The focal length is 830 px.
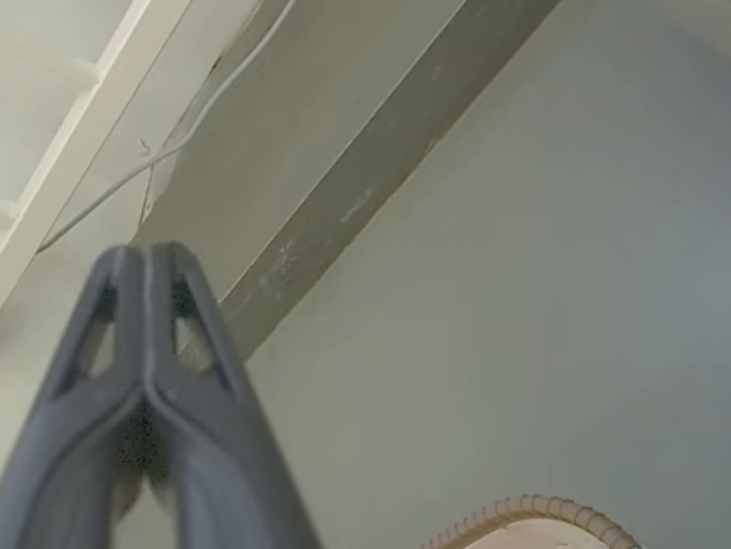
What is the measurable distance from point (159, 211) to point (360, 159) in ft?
1.11

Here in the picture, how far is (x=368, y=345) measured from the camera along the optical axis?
2.479 feet

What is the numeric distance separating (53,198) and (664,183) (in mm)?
554

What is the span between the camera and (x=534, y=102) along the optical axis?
0.70m

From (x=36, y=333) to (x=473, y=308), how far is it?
612 mm

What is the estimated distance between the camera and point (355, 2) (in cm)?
79.7

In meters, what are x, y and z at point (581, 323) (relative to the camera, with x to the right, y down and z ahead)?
(0.137, 0.031, 0.617)

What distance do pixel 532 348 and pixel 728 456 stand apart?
144 mm

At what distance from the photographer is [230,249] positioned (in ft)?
2.74

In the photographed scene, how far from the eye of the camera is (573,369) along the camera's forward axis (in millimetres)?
611

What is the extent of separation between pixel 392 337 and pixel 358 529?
15.8 centimetres

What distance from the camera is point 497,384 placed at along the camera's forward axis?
651mm

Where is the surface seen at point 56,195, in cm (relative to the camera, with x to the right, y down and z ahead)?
(-31.8, -8.1, 82.4)

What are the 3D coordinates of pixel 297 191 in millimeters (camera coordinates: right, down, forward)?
(-61, -76, 775)

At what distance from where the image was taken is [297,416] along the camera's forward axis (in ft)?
2.63

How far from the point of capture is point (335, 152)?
0.75 metres

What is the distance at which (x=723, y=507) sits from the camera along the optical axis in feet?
1.71
